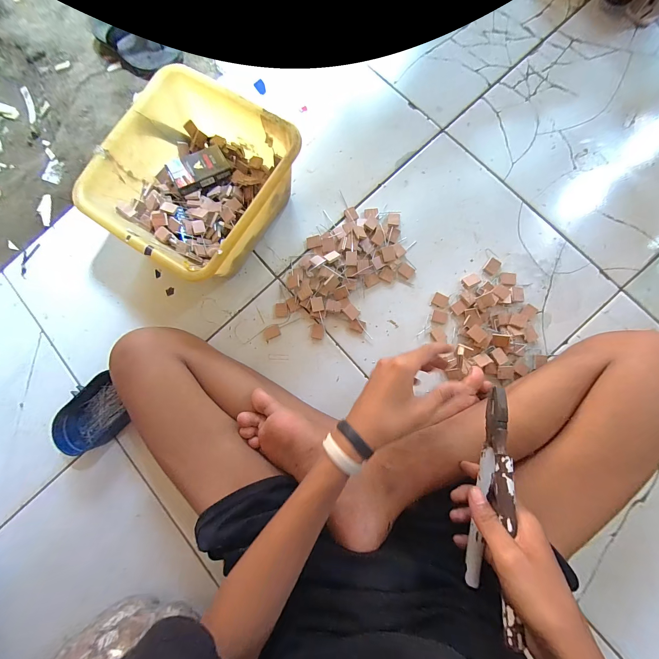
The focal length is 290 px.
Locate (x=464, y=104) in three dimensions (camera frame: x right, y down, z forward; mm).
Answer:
(242, -404, 520)

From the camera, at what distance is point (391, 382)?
31.1 cm

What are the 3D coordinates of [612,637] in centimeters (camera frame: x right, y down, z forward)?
(39.7, 43.3, 40.7)

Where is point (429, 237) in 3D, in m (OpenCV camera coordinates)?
(0.171, -0.158, 0.498)

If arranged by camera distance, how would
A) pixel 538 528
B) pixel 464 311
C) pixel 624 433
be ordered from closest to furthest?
pixel 538 528
pixel 624 433
pixel 464 311

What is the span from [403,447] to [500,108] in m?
0.599

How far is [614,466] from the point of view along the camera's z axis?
32.7cm

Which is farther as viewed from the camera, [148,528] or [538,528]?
[148,528]

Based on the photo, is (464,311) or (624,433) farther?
(464,311)

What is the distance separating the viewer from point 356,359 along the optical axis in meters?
0.483

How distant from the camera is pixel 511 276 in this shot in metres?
0.473

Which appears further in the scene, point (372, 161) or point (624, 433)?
point (372, 161)

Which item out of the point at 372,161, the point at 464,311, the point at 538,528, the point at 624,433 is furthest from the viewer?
the point at 372,161

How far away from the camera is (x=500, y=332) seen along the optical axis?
1.499ft

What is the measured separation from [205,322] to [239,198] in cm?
22.2

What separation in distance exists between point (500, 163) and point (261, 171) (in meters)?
0.414

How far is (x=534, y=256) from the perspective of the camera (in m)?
0.479

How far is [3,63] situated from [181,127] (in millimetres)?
820

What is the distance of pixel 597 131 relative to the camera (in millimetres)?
493

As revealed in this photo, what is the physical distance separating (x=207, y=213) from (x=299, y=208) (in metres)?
0.157

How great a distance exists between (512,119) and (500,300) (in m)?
0.332

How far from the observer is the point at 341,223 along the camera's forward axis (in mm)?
508

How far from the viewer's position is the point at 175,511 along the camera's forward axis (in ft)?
1.608
